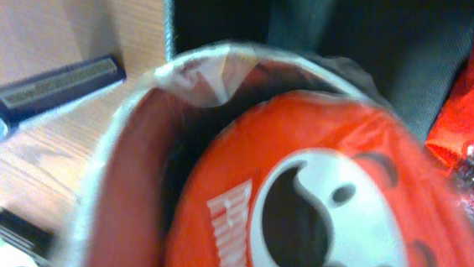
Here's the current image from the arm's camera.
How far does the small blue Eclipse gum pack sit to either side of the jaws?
Left by 12.4 cm
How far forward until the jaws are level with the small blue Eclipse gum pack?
Approx. 7.1 cm
